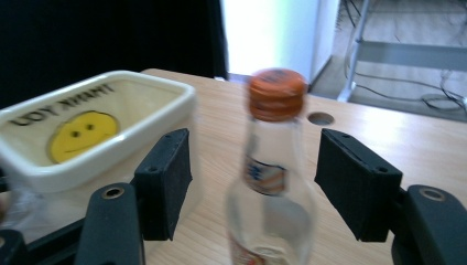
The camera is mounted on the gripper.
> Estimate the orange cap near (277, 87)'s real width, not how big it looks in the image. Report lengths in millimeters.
~24 millimeters.
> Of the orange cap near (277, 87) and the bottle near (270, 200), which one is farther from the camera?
The bottle.
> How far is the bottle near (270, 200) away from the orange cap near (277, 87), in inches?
~2.4 inches.
